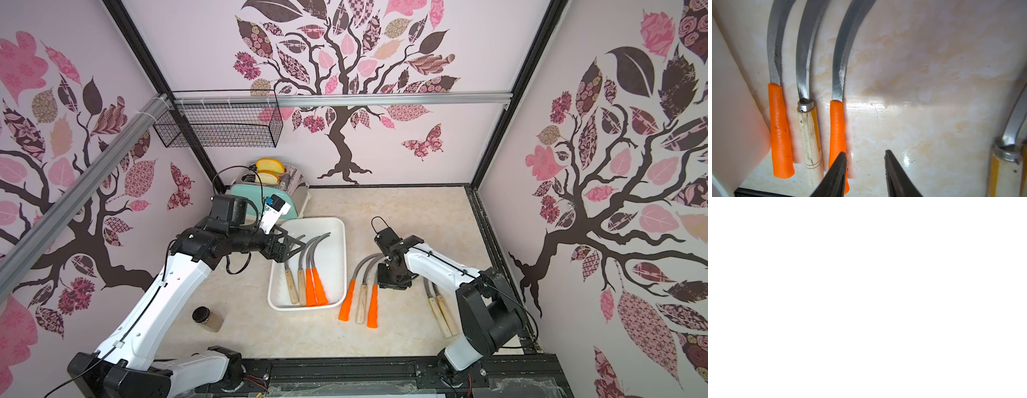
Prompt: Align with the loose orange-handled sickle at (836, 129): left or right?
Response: left

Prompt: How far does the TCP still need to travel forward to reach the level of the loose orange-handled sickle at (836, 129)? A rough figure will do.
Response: 0.04 meters

